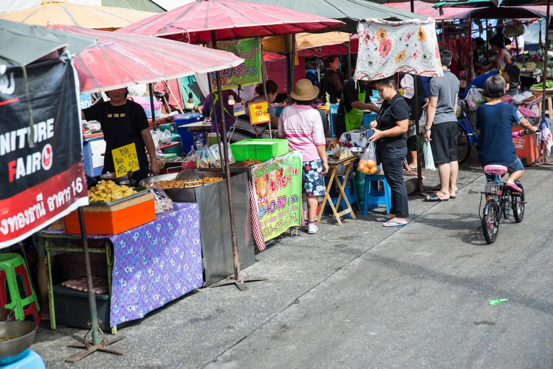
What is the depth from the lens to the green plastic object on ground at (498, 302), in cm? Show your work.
Opposite edges: (488, 303), (508, 300)
Real size across the view ~ 17.2 cm
Size in the image = sqrt((508 - 488)**2 + (303 - 300)**2) = 20 px
Focal length ~ 580 px
Depth = focal length * real size / size in the image = 580 * 17.2 / 20 = 498.8 cm
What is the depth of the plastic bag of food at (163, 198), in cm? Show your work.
Opposite edges: (154, 183), (161, 212)
Real size across the view ~ 28.3 cm
Size in the image = sqrt((161 - 154)**2 + (212 - 183)**2) = 30 px
Depth = focal length * real size / size in the image = 580 * 28.3 / 30 = 547.1 cm
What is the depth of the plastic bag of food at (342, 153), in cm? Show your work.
Opposite edges: (331, 153), (352, 153)
Real size across the view ~ 28.1 cm
Size in the image = 352 - 331 = 21 px
Depth = focal length * real size / size in the image = 580 * 28.1 / 21 = 776.1 cm
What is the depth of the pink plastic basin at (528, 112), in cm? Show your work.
Opposite edges: (518, 108), (538, 116)
Real size across the view ~ 38.7 cm
Size in the image = sqrt((538 - 518)**2 + (116 - 108)**2) = 22 px
Depth = focal length * real size / size in the image = 580 * 38.7 / 22 = 1020.3 cm
